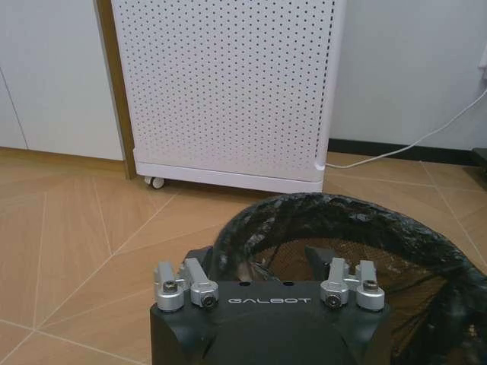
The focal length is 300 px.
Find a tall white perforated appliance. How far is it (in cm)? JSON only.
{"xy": [230, 79], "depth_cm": 72.3}
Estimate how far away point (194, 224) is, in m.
0.79
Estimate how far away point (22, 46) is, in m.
0.89
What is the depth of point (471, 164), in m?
1.13
